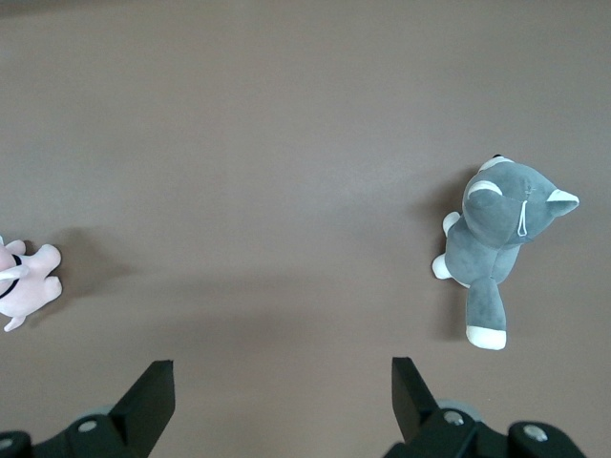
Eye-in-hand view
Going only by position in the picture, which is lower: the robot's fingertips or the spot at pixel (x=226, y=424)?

the spot at pixel (x=226, y=424)

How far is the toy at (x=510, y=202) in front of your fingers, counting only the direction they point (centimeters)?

roughly 30.8 centimeters

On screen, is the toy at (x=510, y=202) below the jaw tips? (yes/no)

no

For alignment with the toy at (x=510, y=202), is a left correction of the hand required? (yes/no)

no

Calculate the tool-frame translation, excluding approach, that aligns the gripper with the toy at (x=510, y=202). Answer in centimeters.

right 27.0 centimeters and up 6.0 centimeters

